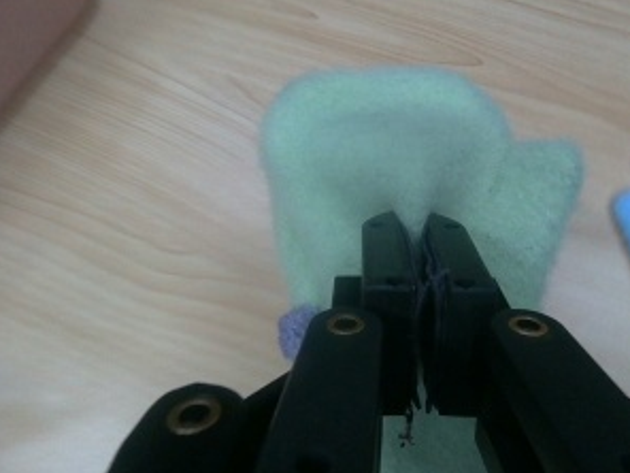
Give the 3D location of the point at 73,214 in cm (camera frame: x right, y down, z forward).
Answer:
(-11.7, -1.1, 24.0)

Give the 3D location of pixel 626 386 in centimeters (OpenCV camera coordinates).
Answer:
(12.6, 6.1, 17.5)

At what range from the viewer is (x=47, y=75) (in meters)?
0.27

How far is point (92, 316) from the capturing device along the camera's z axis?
21.9 cm

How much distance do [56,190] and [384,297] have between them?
0.22m

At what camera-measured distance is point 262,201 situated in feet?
0.75

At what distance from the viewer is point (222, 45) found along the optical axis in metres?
0.27

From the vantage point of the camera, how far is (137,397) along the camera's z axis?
20.4 cm

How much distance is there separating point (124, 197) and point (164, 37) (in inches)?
3.99

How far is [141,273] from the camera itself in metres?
0.22

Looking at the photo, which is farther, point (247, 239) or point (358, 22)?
point (358, 22)

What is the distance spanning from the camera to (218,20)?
0.899 ft

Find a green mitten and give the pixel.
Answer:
[392, 156]

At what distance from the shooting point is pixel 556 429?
49mm

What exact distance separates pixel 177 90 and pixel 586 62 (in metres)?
0.22

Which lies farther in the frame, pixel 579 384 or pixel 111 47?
pixel 111 47

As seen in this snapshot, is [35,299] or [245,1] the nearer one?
[35,299]

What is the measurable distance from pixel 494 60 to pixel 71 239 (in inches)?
9.20
